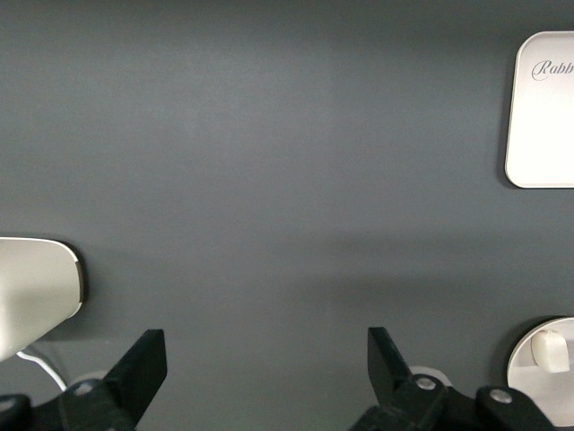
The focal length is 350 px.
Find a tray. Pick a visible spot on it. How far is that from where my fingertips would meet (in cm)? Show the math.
Where the fingertips would meet: at (268, 350), depth: about 16.4 cm
Tray: at (542, 118), depth: about 51.6 cm
Ahead = object depth - fingertip depth = 51.6 - 16.4 = 35.2 cm
Right of the fingertips: about 38.8 cm
Down from the fingertips: about -21.4 cm
Distance = sqrt(ahead^2 + right^2 + down^2) = sqrt(35.2^2 + 38.8^2 + (-21.4)^2) = 56.6 cm
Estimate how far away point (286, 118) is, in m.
0.52
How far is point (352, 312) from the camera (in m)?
0.58
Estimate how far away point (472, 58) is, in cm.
50.4
